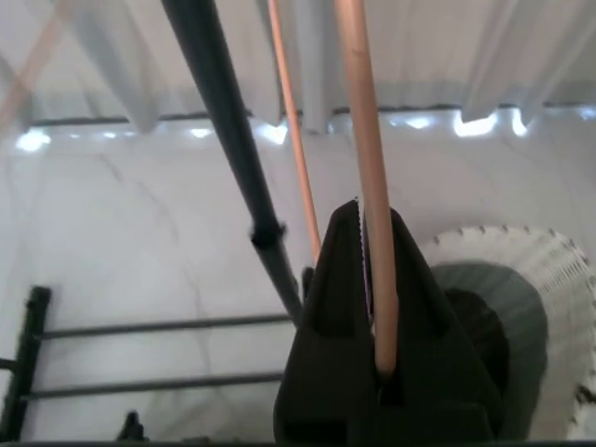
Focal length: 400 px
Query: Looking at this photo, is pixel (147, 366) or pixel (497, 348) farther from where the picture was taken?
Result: pixel (147, 366)
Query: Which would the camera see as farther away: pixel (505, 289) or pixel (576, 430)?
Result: pixel (505, 289)
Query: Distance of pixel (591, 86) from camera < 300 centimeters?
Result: yes
